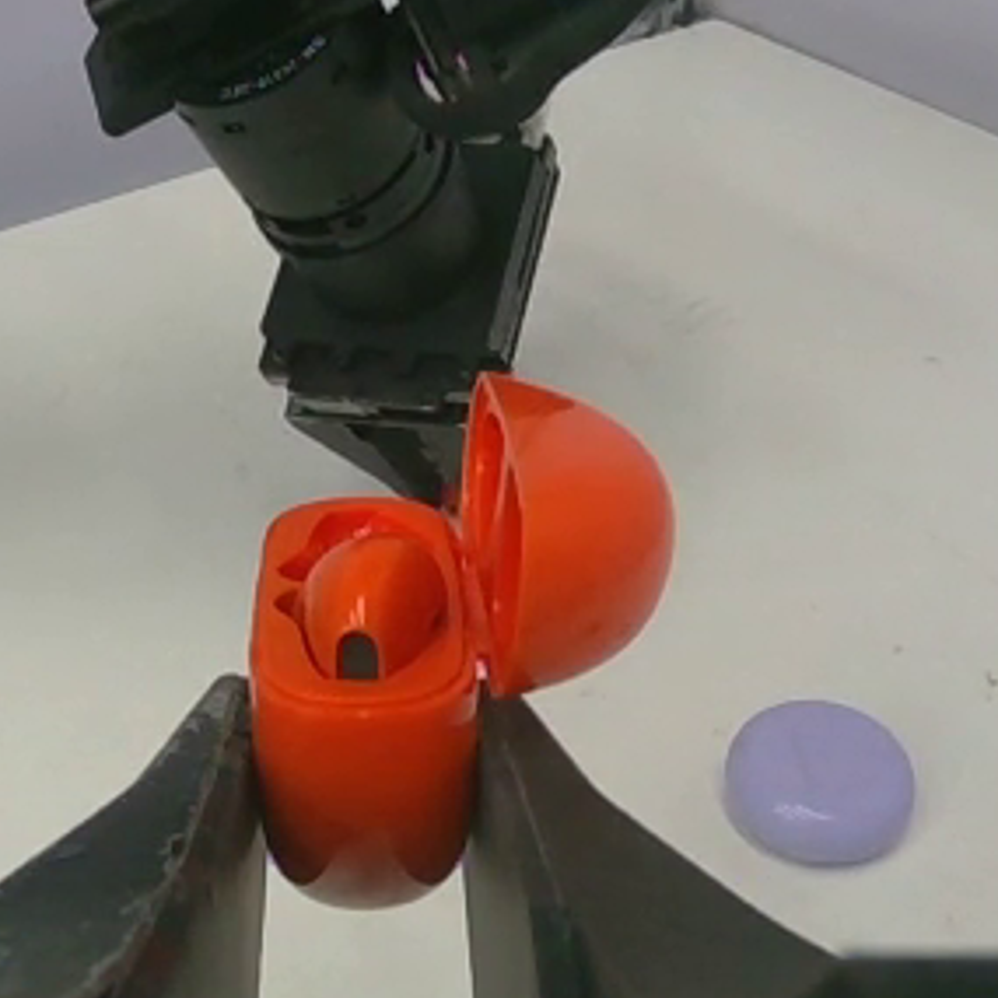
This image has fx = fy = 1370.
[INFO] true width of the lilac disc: 5 centimetres.
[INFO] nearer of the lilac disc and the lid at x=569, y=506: The lid.
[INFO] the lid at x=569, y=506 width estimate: 2 centimetres.
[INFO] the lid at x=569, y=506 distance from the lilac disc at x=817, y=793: 27 centimetres.
